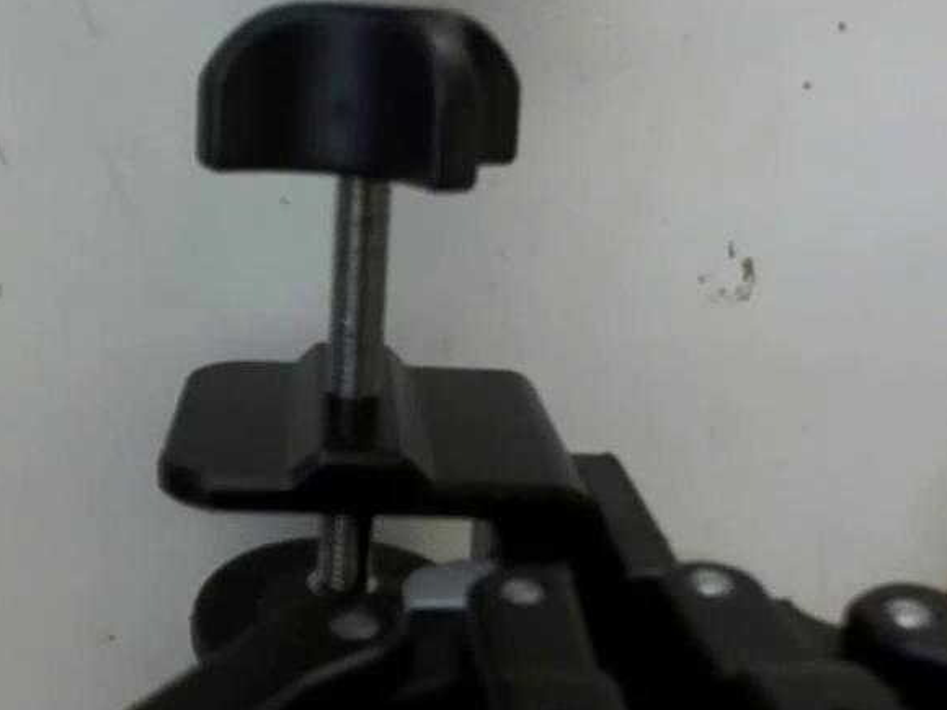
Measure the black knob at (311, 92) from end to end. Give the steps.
Actual size ≈ 3.7 cm
Edge pixels: (201, 85), (517, 105)
Size in the image = √((517 - 201)² + (105 - 85)²) = 317 px
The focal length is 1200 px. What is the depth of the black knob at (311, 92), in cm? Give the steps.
Depth = focal length × actual size / size in the image = 1200 × 3.7 / 317 = 14.0 cm
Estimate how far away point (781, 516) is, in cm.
24.0
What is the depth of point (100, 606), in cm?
19.9
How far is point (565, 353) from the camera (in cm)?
21.8
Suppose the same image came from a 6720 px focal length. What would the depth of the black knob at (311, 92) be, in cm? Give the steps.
Depth = focal length × actual size / size in the image = 6720 × 3.7 / 317 = 78.4 cm
